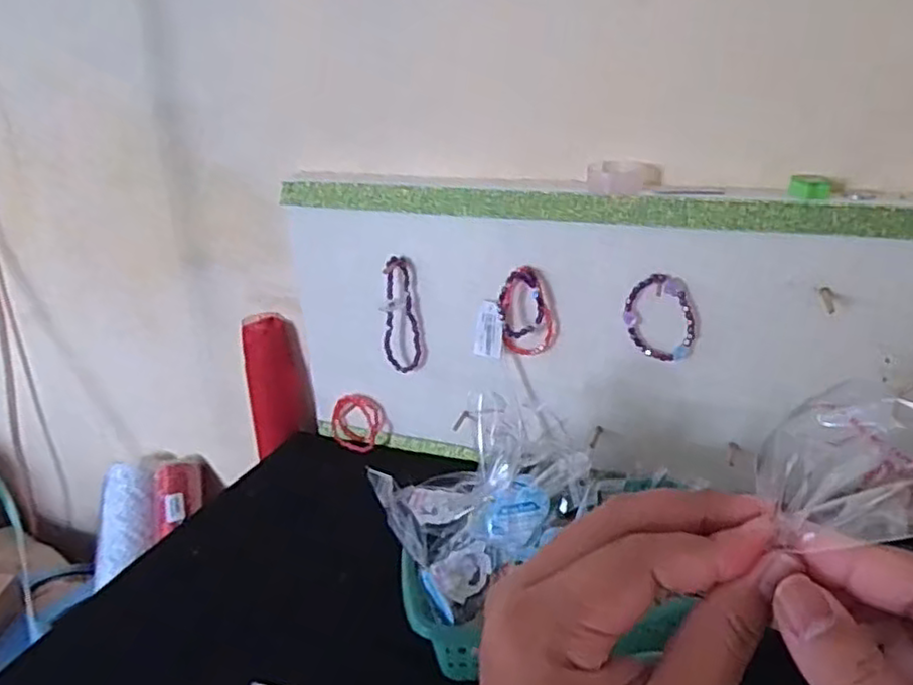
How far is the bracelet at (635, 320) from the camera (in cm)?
62.0
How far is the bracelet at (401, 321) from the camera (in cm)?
69.9
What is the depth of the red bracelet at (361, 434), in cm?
76.5
